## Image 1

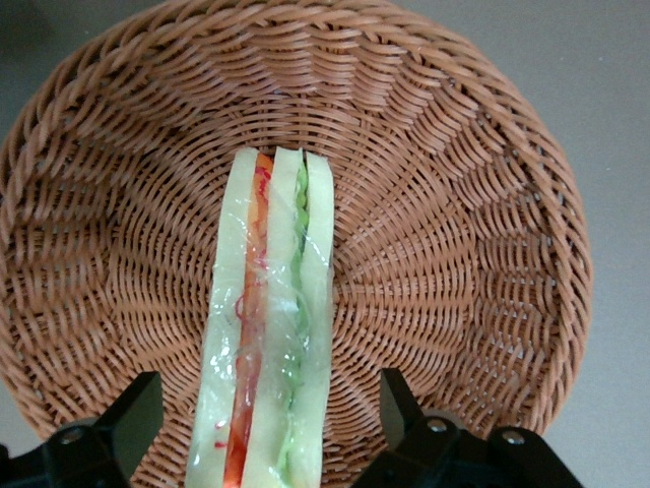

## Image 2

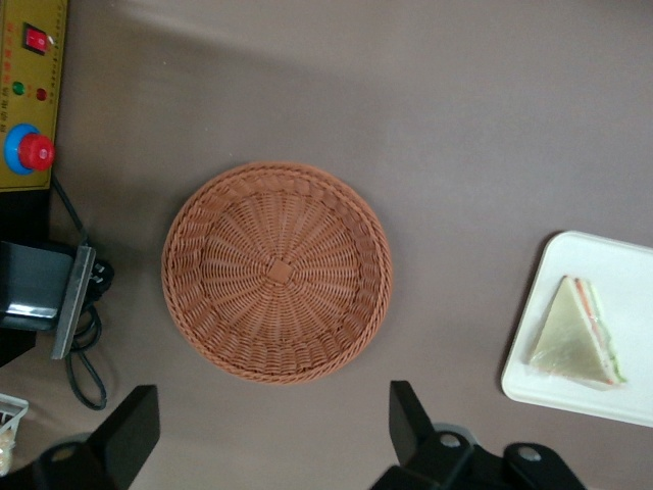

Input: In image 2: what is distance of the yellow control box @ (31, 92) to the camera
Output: 44.9 centimeters
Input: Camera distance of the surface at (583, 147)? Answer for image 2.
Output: 53.3 centimeters
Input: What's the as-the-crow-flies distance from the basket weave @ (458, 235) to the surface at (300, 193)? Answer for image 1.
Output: 9.6 centimeters
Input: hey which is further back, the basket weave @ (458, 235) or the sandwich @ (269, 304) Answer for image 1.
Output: the basket weave
